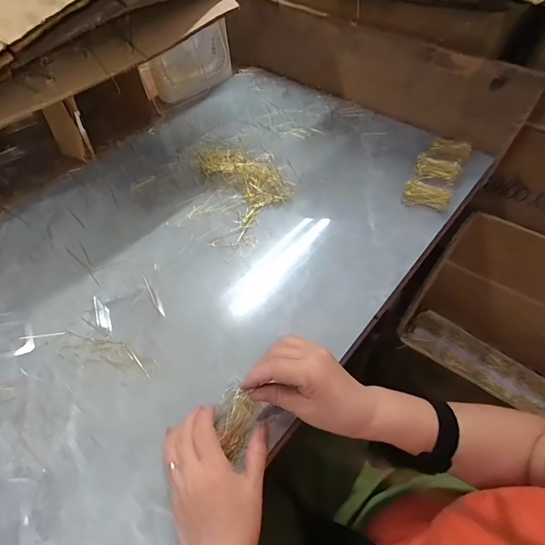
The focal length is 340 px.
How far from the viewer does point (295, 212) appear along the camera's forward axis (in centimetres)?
57.4

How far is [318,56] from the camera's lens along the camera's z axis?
73.3 cm

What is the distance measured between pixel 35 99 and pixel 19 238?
223mm

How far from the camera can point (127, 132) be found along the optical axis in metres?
0.76

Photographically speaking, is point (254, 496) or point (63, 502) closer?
point (254, 496)

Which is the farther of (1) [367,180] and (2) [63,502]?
(1) [367,180]

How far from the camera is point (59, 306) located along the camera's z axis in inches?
18.73

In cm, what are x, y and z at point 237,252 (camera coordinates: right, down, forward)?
(-5.3, -3.0, 52.0)

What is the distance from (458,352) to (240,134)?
2.423 feet

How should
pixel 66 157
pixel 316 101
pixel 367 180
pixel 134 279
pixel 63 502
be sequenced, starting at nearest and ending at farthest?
pixel 63 502, pixel 134 279, pixel 367 180, pixel 66 157, pixel 316 101

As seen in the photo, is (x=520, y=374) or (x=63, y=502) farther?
(x=520, y=374)

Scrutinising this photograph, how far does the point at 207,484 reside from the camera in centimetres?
30.1

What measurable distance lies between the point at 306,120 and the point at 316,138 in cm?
7.0

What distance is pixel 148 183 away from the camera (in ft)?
2.04

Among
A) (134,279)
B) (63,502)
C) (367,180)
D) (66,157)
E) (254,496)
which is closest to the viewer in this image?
(254,496)

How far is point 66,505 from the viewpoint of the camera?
1.127 feet

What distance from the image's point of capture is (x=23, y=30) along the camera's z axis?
1.278ft

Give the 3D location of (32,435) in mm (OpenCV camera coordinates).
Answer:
(-269, 182, 383)

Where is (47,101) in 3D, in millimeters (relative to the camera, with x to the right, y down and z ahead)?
(-290, -221, 442)

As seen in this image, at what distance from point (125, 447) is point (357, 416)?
0.25 m

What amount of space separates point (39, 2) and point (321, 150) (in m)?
0.47

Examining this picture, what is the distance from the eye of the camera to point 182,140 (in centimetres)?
74.8

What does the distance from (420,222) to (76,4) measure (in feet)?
1.78
